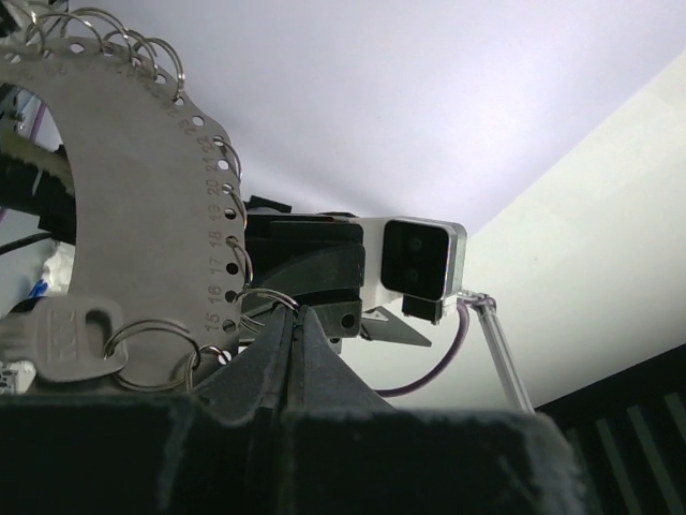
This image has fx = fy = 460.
(1) Depth estimate for point (662, 109), please. Use mm. Roughly is fine. Answer in JSON.
Solution: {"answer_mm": 890}
(2) Which of the two, point (634, 175) or point (558, 102), is further from the camera? Answer in JSON.
Solution: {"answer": "point (634, 175)"}
(3) Which is further into the scene, point (568, 234) or point (580, 400)? Answer in JSON.
Solution: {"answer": "point (580, 400)"}
(4) Give me the range from the camera to point (580, 113). Use mm. Roughly is fine. Answer in JSON.
Solution: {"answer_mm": 851}
(5) Give me the direct distance from point (662, 109) to point (667, 187). Use mm. Roughly is fine. Answer in JSON.
Solution: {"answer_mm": 244}
(6) From the camera, how far is point (667, 187), in mm? Roughly is fine. Answer in JSON.
Solution: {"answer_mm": 1063}
